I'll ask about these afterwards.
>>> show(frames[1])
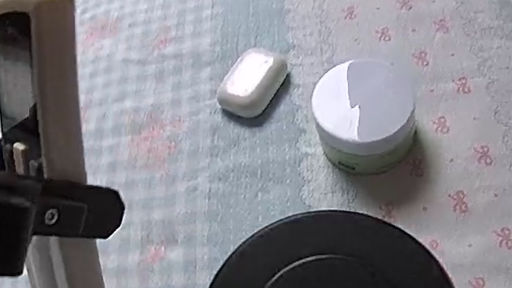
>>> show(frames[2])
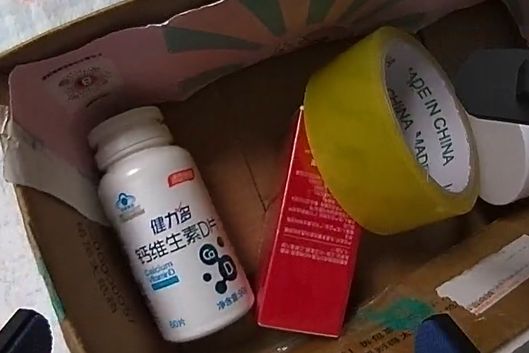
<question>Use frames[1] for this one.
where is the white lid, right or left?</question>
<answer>Right</answer>
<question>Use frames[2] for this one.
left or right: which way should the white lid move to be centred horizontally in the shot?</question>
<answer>Left</answer>
